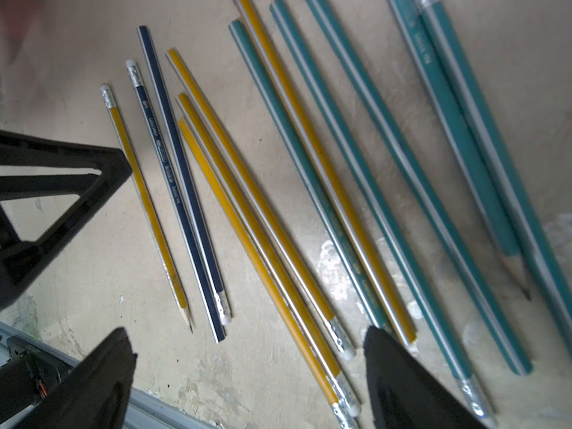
in-plane offset from the gripper axis to the teal pencils seen at <358, 161> - right by 47 millimetres; up by 40 millimetres
the teal pencils seen at <358, 161> depth (from camera) - 125 millimetres
the yellow pencils seen at <244, 210> up/down offset (gripper frame) - up by 2 millimetres
the yellow pencils seen at <244, 210> lateral offset from the gripper axis - left by 3 millimetres
the yellow pencils seen at <244, 210> forward offset from fingertips along the tool axis - 78 millimetres
